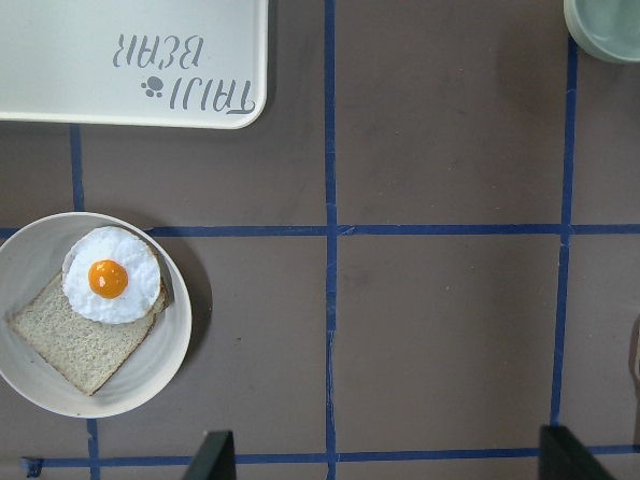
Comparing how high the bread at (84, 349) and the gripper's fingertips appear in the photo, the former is higher.
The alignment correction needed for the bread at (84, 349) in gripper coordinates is 10.5 inches left and 2.6 inches down.
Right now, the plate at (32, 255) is 17.6 inches from the gripper tips.
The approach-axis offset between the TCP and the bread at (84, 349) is 12.5 inches.
